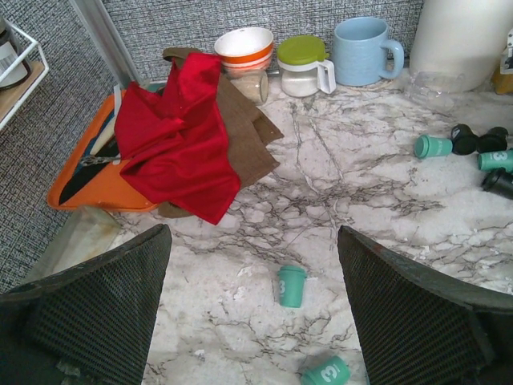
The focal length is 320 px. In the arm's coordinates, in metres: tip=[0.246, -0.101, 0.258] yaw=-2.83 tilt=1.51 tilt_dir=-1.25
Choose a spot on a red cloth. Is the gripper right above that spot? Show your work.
Red cloth: at (173, 136)
Going straight down, the gripper lands at: (284, 341)
Gap right in the image ≈ -0.157 m
Gap up in the image ≈ 0.298 m
Image right, in the arm's axes = (cos(yaw), sin(yaw)) = (cos(-2.83), sin(-2.83)) = (-0.952, -0.307)
Image up, in the arm's axes = (-sin(yaw), cos(yaw)) = (0.307, -0.952)
Move = gap right × image right + gap up × image up = -0.157 × (-0.952, -0.307) + 0.298 × (0.307, -0.952) = (0.241, -0.235) m
Target = tip + move = (0.246, -0.101) + (0.241, -0.235) = (0.487, -0.336) m
Length of the move = √(0.241² + (-0.235)²) = 0.337 m
Lined up (within 0.02 m)? 0.337 ≥ 0.02, so no
